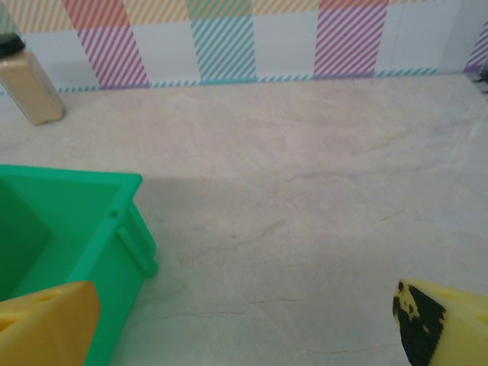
**I need the approach-axis distance from the fingertips to the green bin near x=68, y=228. (in cm) Return JSON.**
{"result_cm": 14.5}

**how far left-right is the green bin near x=68, y=228 relative to the hand
(in cm) Return JSON. Use signs: + is right.**
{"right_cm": -15.1}

